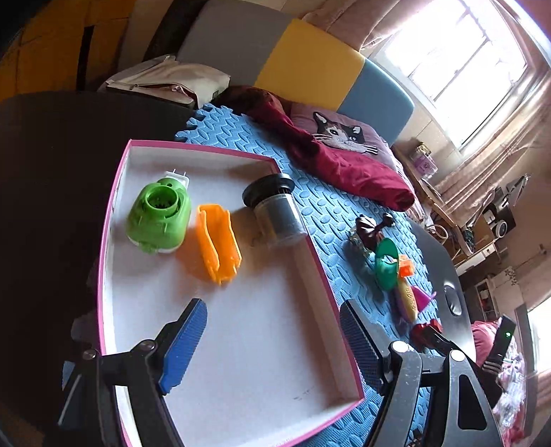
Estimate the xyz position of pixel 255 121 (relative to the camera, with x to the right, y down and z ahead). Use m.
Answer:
(-0.040, -0.209, 0.411)

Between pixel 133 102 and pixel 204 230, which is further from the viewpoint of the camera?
pixel 133 102

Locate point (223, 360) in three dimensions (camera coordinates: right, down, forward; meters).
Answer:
(-0.040, 0.104, 0.138)

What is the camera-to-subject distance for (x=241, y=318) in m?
0.17

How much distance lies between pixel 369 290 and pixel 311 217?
5.16 inches

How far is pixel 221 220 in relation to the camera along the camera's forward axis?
0.618 ft

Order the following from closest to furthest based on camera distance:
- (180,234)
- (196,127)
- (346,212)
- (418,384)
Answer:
(418,384) < (180,234) < (196,127) < (346,212)

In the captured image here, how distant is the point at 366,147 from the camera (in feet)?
2.33

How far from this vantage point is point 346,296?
0.24 meters

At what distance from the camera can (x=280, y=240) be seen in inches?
8.01

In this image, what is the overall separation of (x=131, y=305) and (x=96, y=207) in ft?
0.39

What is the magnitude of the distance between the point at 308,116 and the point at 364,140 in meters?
0.23

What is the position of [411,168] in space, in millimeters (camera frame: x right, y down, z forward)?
(818, -348, 1100)

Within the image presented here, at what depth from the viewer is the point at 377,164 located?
486 millimetres

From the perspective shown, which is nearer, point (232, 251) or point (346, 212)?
point (232, 251)

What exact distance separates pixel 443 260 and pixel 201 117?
852mm

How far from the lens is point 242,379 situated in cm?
13.5

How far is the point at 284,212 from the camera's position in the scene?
0.684ft

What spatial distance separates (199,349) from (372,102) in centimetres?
110.0

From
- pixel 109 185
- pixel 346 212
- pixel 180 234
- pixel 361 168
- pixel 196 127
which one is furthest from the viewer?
pixel 361 168

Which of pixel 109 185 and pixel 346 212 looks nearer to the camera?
pixel 109 185

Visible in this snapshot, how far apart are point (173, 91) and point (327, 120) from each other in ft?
1.88

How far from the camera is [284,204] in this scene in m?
0.21
